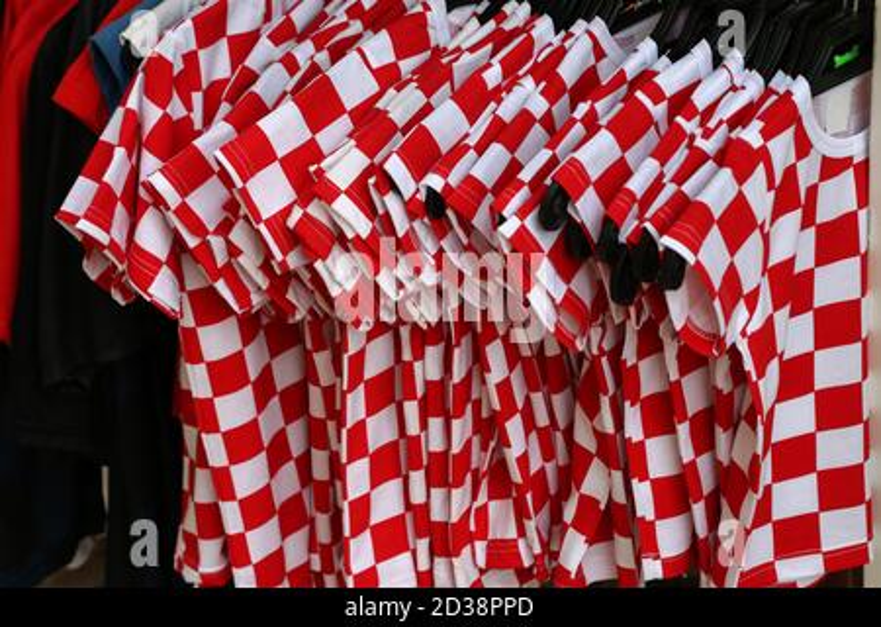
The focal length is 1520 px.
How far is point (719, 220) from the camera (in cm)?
170.5
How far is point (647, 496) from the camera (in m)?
1.90
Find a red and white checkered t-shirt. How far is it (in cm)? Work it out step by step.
Pixel: (650, 367)
Opposite edges: (647, 578), (713, 73)
Size in the image = √((713 - 647)² + (578 - 73)²) = 509 px
Physical size ≈ 63.0 cm
Distance from the camera = focal length × physical size / size in the image = 1520 × 63.0 / 509 = 188.1 cm
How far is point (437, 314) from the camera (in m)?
1.88
